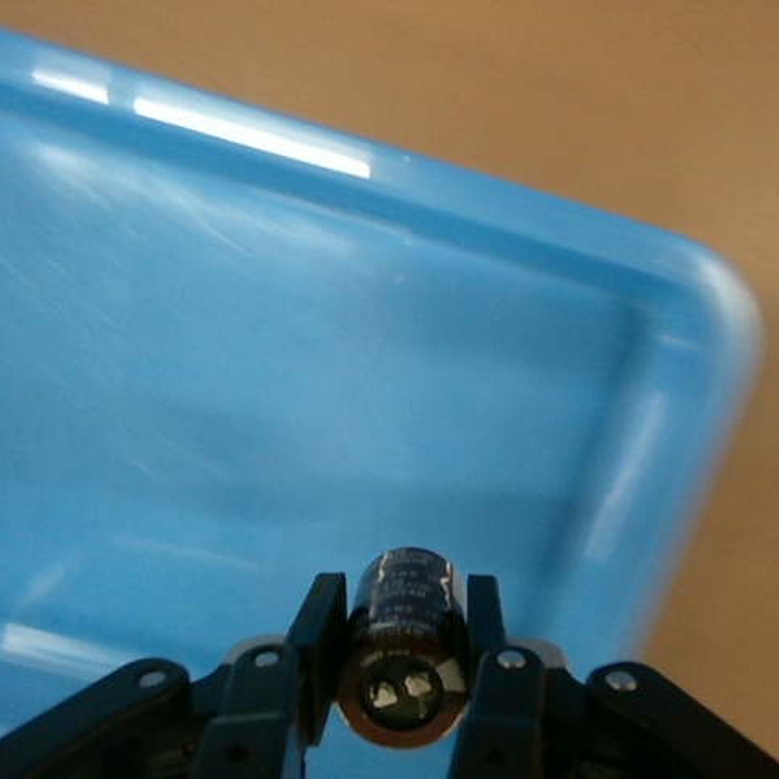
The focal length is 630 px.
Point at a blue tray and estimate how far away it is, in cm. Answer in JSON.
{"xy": [245, 349], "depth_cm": 23.7}
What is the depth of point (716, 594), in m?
0.27
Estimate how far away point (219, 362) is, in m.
0.24
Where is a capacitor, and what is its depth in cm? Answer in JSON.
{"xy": [400, 688], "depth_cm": 13.3}
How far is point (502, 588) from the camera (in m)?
0.26
